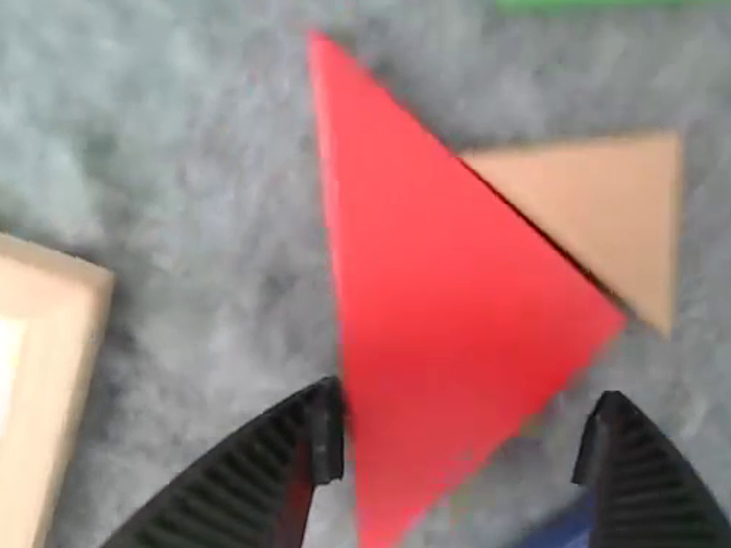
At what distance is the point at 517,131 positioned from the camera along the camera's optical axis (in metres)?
0.111

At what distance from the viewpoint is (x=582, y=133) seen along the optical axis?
11.2cm

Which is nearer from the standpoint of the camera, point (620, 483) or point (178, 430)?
point (620, 483)

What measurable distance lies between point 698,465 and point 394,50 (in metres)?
0.101

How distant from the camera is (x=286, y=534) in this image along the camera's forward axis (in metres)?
0.093

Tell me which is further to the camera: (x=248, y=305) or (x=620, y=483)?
(x=248, y=305)

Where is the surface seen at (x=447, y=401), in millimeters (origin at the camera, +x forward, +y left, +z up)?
(117, -14, -23)

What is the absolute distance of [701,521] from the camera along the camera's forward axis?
0.286ft

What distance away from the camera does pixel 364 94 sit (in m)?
0.101

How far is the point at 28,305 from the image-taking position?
4.14 inches

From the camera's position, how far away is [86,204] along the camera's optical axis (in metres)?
0.110

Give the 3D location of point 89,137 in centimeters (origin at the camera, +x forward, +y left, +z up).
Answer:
(10.7, 4.4, 2.2)

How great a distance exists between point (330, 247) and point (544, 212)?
0.036 m

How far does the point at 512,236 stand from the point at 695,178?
0.036 metres

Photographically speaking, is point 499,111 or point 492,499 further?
point 492,499

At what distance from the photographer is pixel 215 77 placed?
106mm

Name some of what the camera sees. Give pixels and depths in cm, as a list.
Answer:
- tan triangle (613, 217): 10.8 cm
- large red triangle (431, 283): 11.0 cm

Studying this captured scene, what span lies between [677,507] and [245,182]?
0.266 ft
